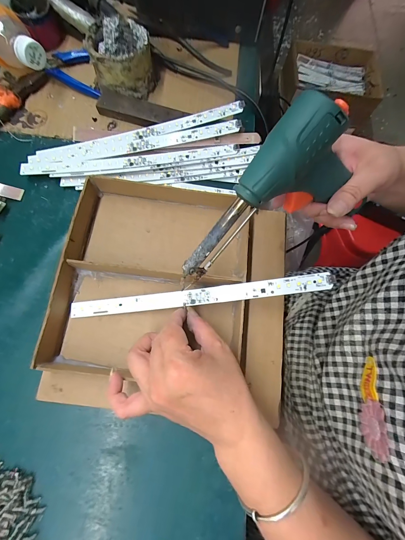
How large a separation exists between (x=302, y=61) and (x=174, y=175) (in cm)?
103.2

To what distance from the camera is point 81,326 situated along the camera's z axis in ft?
0.92

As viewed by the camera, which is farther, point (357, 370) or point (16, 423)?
point (16, 423)

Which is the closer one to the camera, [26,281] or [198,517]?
[198,517]

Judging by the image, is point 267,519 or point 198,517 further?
point 198,517

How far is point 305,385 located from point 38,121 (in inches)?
20.14

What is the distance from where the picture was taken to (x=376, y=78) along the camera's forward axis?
960 mm

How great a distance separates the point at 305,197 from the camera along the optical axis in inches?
9.19

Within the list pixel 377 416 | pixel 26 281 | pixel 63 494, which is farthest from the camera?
pixel 26 281

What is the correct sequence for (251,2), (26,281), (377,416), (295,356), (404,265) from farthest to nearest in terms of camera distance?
1. (251,2)
2. (295,356)
3. (26,281)
4. (404,265)
5. (377,416)

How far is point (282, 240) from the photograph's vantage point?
1.050ft

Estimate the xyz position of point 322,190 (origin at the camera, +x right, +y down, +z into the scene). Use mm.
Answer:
(109, -72, 226)

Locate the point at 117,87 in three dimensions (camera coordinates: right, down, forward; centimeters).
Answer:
(-11.8, -25.3, 34.5)

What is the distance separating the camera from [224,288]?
26.9 centimetres

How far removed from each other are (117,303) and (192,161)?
208 mm

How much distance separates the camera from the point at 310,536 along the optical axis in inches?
7.28

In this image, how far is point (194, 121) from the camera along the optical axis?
1.100 ft

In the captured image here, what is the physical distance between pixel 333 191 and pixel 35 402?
365mm

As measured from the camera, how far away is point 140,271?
0.30 m

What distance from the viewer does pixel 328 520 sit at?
0.649 ft

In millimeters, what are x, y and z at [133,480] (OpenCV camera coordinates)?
(-68, 208, 246)

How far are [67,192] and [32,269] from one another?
0.11 meters

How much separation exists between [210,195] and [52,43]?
391 mm
